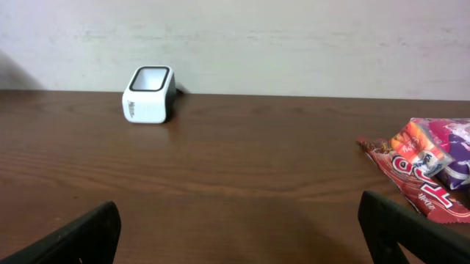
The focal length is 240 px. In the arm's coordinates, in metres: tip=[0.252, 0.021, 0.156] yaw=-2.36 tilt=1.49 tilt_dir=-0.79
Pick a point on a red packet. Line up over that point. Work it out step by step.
Red packet: pixel (429, 198)
Spot straight below the gripper: below the picture
Offset right in the picture ≈ 0.238 m
Offset up in the picture ≈ 0.146 m
Picture right, in the arm's axes = (cos(yaw), sin(yaw)) = (cos(-2.36), sin(-2.36)) = (-0.710, -0.704)
Picture up, in the arm's axes = (-sin(yaw), cos(yaw)) = (0.704, -0.710)
Move = offset right * picture right + offset up * picture up = 0.238 * (-0.710, -0.704) + 0.146 * (0.704, -0.710) = (-0.066, -0.271) m
Goal = tip + move = (0.252, 0.021) + (-0.066, -0.271) = (0.186, -0.250) m
Distance to move = sqrt((-0.066)^2 + (-0.271)^2) = 0.279 m
Already lined up (within 0.02 m)? 0.279 >= 0.02, so no
